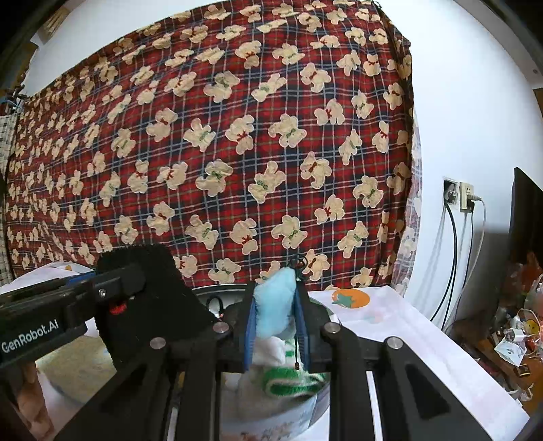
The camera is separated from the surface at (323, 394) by 138 millimeters.
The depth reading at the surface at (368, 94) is 387 millimeters.
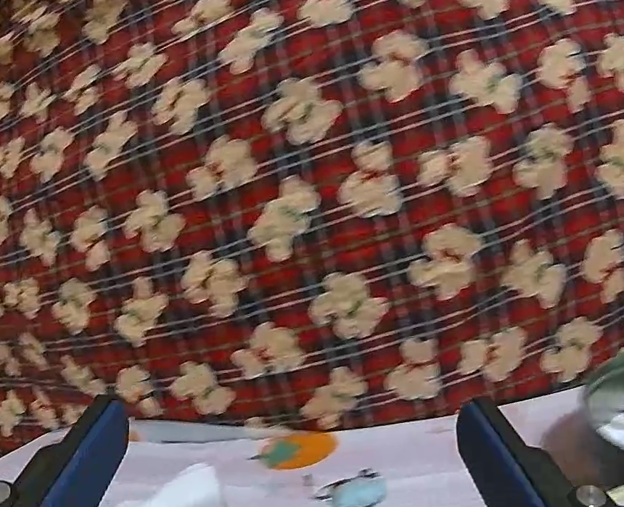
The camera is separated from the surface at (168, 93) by 482 millimeters.
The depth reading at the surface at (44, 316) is 535 millimeters.
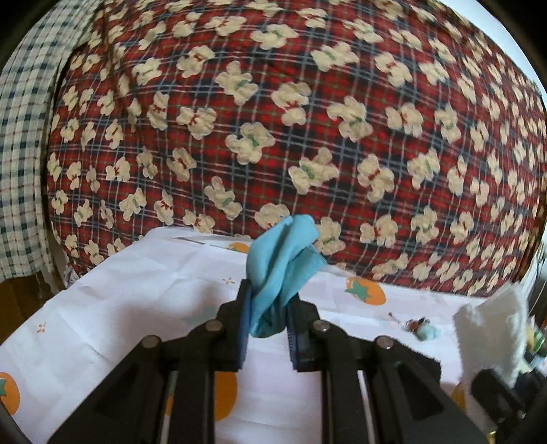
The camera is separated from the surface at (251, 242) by 394 millimeters.
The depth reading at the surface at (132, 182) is 402 millimeters.
